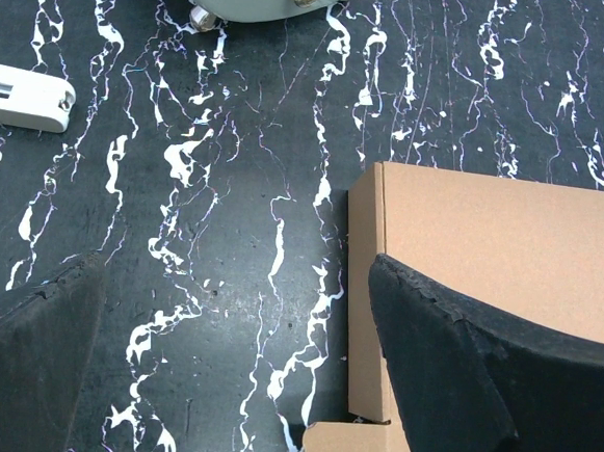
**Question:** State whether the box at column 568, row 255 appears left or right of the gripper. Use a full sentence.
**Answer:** With the gripper as reference, the box at column 568, row 255 sits to the right.

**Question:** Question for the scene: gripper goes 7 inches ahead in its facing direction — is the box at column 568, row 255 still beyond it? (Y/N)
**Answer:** N

